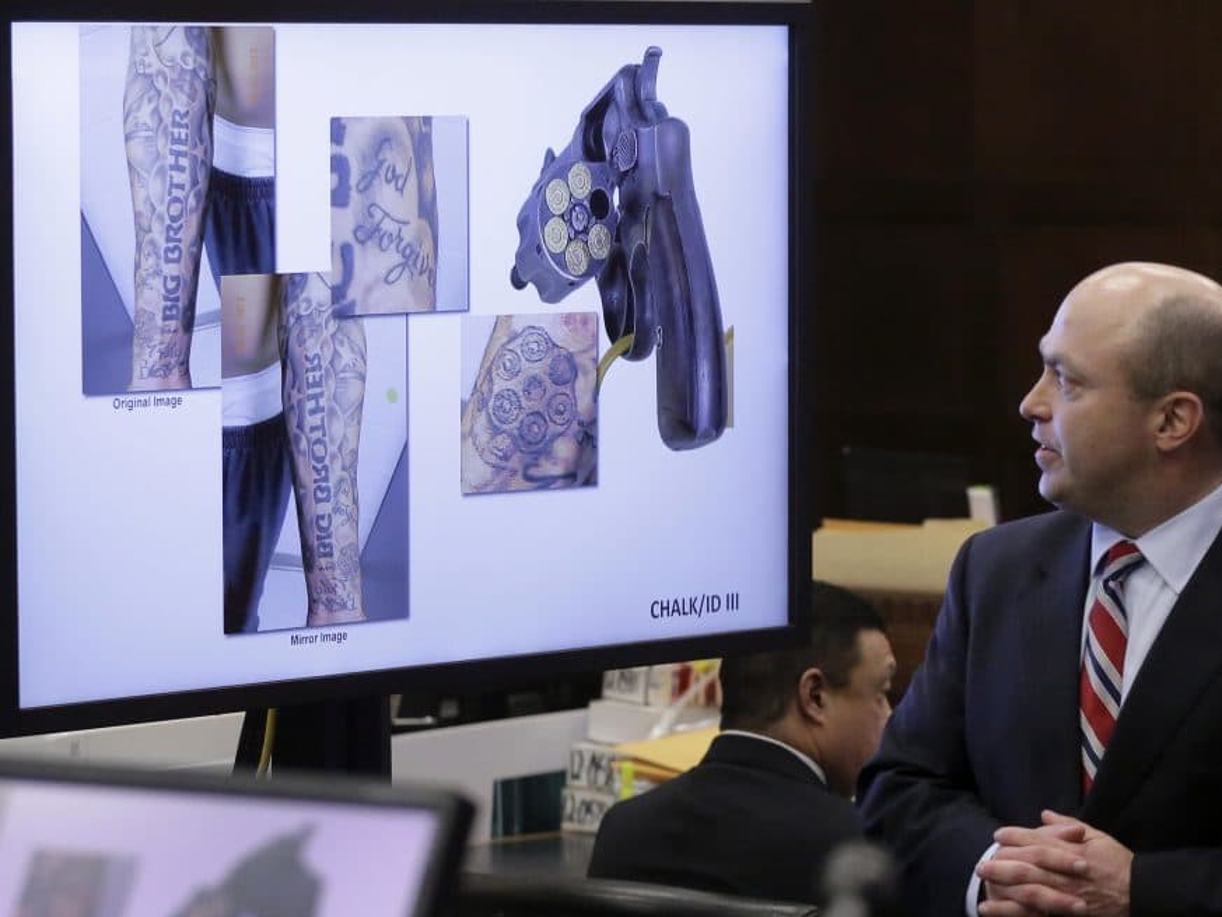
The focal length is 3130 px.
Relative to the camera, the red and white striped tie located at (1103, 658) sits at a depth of 4.035m.
